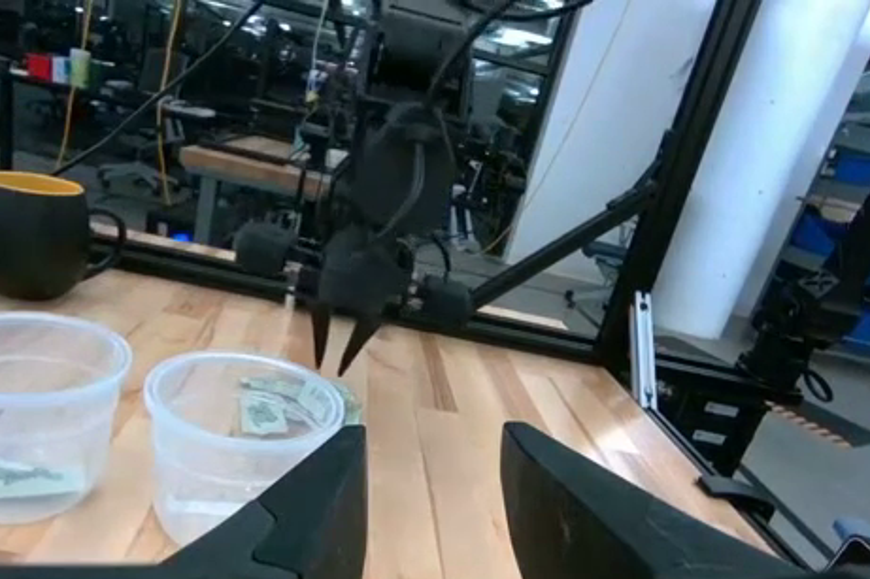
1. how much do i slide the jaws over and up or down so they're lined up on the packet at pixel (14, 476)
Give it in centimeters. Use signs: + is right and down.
(-19.4, 10.7)
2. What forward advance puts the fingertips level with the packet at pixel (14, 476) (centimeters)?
16.1
